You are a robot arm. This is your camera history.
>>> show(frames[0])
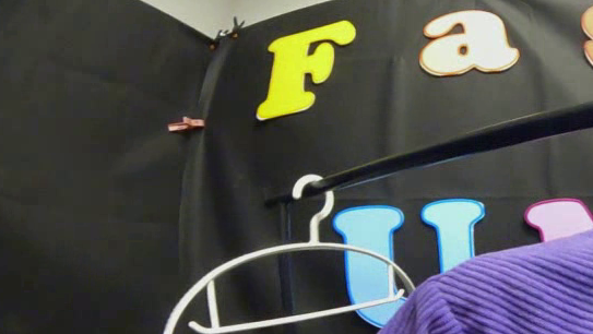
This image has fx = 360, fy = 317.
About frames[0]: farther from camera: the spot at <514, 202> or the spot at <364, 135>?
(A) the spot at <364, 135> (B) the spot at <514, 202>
(A)
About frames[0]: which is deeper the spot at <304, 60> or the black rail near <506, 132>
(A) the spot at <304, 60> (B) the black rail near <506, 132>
(A)
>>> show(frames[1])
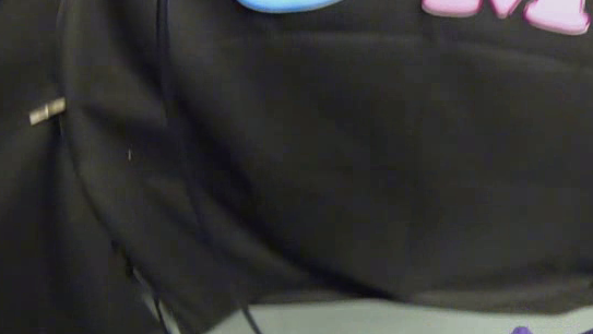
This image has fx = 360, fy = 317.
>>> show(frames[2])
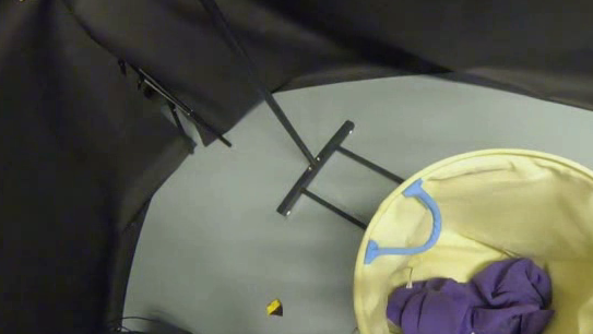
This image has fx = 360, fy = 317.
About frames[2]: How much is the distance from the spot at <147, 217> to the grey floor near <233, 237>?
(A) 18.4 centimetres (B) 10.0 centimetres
(A)
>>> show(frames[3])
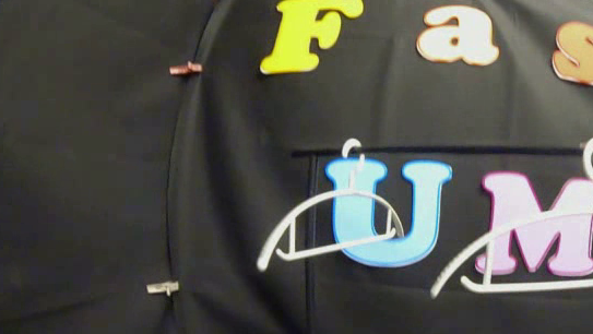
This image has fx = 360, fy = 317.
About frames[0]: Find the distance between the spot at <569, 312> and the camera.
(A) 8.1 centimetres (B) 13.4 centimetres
(A)
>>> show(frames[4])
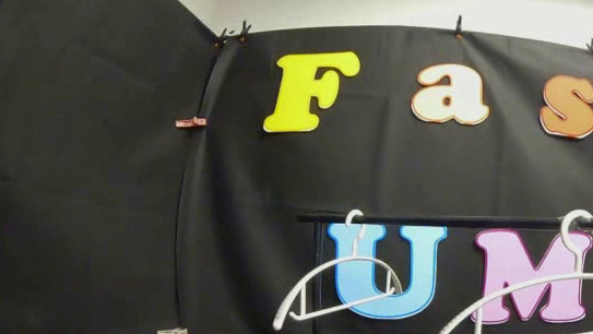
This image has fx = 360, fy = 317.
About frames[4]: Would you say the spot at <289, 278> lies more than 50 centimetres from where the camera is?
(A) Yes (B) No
(A)
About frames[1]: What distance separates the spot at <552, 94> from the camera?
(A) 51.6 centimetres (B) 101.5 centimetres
(A)
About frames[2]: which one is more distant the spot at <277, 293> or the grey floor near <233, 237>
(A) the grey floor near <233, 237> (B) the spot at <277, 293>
(A)
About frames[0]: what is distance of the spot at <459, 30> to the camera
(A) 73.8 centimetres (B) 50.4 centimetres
(A)
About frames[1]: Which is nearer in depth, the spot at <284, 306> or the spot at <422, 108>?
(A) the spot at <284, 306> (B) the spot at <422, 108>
(B)
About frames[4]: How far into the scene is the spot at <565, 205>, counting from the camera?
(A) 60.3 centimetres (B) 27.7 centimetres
(A)
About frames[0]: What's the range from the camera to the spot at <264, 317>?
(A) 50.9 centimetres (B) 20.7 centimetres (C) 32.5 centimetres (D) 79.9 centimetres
(D)
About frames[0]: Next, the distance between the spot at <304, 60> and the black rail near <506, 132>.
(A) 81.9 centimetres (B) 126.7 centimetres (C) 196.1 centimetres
(A)
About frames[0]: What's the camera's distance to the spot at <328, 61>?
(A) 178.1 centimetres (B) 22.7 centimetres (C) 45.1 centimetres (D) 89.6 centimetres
(D)
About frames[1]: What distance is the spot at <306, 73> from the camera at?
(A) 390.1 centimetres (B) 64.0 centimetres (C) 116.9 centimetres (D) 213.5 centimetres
(B)
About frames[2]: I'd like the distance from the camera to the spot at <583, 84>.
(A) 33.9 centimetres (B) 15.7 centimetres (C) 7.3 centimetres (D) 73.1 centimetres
(A)
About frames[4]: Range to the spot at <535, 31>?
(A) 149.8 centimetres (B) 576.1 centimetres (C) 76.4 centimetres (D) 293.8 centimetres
(C)
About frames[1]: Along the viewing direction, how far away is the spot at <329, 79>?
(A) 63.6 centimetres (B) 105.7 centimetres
(A)
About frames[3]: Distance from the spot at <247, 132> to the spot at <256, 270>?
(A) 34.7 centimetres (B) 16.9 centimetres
(A)
